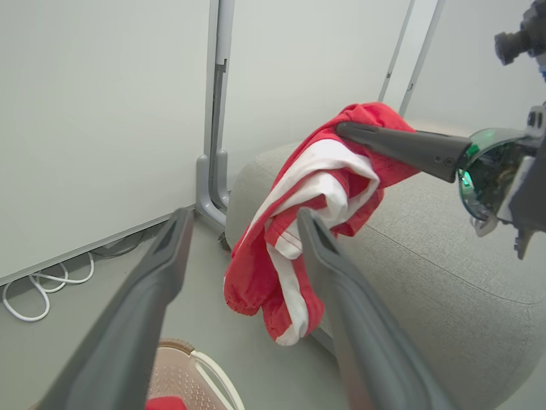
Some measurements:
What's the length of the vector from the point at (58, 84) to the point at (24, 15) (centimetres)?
11.4 centimetres.

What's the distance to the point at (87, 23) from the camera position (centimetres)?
45.3 centimetres.

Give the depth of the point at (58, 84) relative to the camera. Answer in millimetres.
461 millimetres.

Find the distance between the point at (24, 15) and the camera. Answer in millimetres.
383 millimetres.

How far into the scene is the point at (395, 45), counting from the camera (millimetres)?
1382 millimetres.

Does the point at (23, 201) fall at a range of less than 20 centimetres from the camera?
No.

